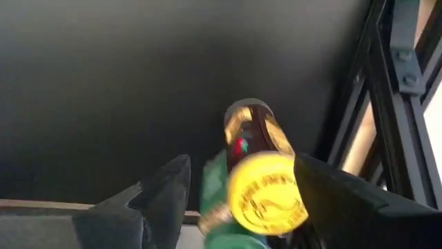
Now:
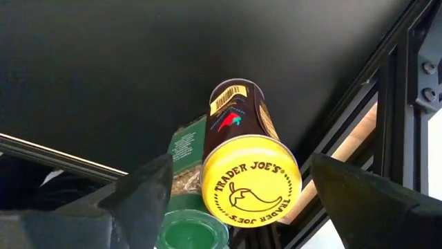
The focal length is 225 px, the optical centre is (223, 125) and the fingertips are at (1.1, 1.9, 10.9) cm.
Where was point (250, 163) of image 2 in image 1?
[262, 181]
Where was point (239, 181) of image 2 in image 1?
[258, 197]
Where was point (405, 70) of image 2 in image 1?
[383, 62]
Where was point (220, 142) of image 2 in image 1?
[235, 164]
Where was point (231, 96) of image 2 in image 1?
[238, 120]
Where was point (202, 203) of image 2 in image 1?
[236, 222]
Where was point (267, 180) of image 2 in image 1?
[280, 191]
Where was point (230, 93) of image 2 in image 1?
[237, 117]
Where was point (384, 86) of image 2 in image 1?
[371, 80]
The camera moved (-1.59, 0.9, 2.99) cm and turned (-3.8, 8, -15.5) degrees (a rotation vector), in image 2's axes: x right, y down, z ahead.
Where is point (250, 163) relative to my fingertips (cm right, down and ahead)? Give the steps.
In image 1: (262, 181)
Lens distortion: small
Corrected for the turn = (262, 181) rotated by (3.8, -8, 15.5) degrees = (216, 169)
Shift in x = 216 - 250 = -34 px
Pixels from centre = 216 - 223 = -7 px
Depth = (focal length · move right - pixels from centre · move ahead) / shift = (225 · (-1.59) - (-7) · 2.99) / (-34) = (-357.75 - (-20.93)) / (-34) = -336.82 / (-34) = 9.9 cm
Right of the camera = (x - centre x) · depth / focal length = (250 - 223) · 9.9 / 225 = 1.2 cm
Down from the camera = (y - centre y) · depth / focal length = (163 - 125) · 9.9 / 225 = 1.7 cm
From the fingertips = (right, down, depth) - fingertips = (1.2, 1.7, 9.9) - (1.1, 1.9, 10.9) = (0.1, -0.2, -1.0) cm
Between the fingers? yes
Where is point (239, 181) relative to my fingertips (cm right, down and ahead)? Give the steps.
In image 1: (258, 197)
Lens distortion: small
Corrected for the turn = (258, 197) rotated by (3.8, -8, 15.5) degrees = (208, 183)
Shift in x = 208 - 239 = -31 px
Pixels from centre = 208 - 223 = -15 px
Depth = (focal length · move right - pixels from centre · move ahead) / shift = (225 · (-1.59) - (-15) · 2.99) / (-31) = (-357.75 - (-44.85)) / (-31) = -312.9 / (-31) = 10.1 cm
Right of the camera = (x - centre x) · depth / focal length = (239 - 223) · 10.1 / 225 = 0.7 cm
Down from the camera = (y - centre y) · depth / focal length = (181 - 125) · 10.1 / 225 = 2.5 cm
From the fingertips = (right, down, depth) - fingertips = (0.7, 2.5, 10.1) - (1.1, 1.9, 10.9) = (-0.4, 0.6, -0.8) cm
Between the fingers? yes
